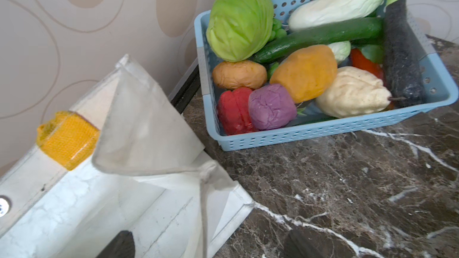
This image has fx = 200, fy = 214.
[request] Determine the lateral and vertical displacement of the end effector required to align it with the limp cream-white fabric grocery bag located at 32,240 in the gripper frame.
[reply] Left 0.161 m and down 0.082 m
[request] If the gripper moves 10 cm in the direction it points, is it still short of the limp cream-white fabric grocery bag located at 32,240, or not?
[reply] Nope
